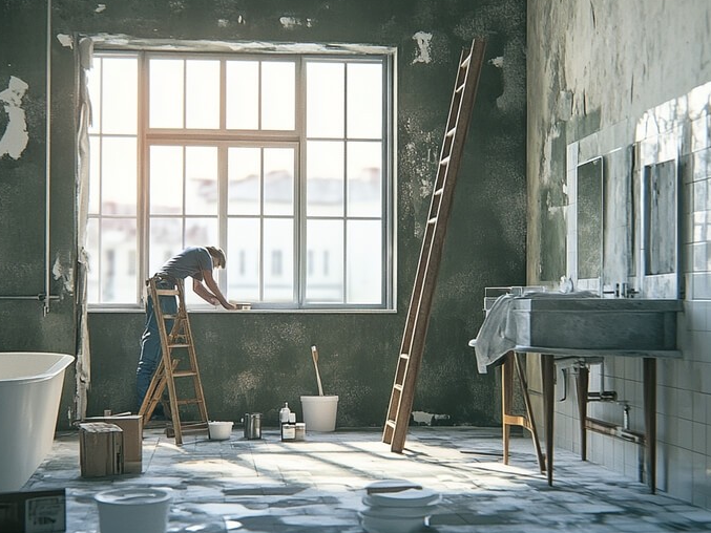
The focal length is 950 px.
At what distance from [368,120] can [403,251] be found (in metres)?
1.13

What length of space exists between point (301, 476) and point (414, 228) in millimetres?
2785

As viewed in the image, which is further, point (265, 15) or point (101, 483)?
point (265, 15)

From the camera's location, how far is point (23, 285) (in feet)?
23.0

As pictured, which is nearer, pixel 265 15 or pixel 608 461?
pixel 608 461

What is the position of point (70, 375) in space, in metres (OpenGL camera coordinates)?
(-2.14, -0.82, -7.03)

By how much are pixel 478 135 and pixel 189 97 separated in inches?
91.2

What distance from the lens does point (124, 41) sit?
7.27m

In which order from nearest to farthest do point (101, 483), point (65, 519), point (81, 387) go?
point (65, 519)
point (101, 483)
point (81, 387)

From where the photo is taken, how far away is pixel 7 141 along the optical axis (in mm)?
7023

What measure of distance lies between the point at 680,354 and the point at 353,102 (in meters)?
3.77

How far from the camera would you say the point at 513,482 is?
5.31 m

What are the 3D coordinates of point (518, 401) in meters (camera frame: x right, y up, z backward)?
(1.28, -1.06, -7.59)

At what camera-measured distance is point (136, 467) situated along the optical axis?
17.6ft

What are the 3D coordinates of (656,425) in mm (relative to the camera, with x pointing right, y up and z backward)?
(1588, -841, -5147)

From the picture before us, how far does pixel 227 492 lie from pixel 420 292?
240cm

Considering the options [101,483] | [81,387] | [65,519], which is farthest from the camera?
[81,387]

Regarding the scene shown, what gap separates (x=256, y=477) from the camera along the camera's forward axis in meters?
5.28

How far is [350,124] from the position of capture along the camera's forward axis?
773 centimetres

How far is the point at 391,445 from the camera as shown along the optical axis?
6437mm

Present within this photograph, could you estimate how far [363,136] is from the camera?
7.74 m

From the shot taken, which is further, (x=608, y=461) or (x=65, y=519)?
(x=608, y=461)

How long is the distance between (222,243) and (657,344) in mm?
3723
